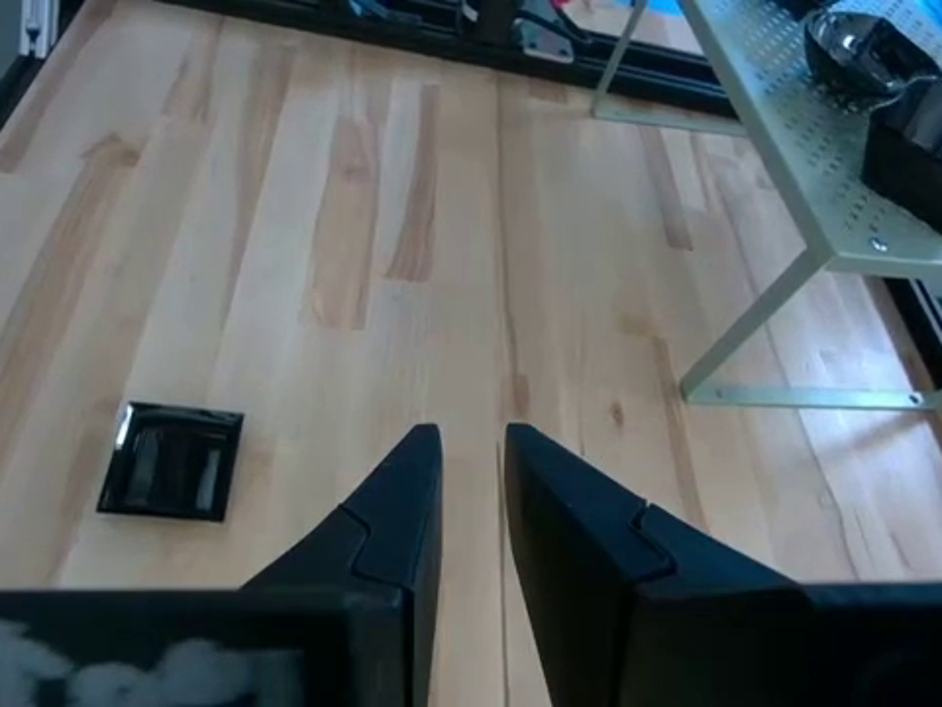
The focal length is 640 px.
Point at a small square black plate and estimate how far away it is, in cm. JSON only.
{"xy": [175, 454], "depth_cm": 33.8}
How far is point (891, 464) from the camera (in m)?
0.444
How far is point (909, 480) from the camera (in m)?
0.439
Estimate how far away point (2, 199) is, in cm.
41.9
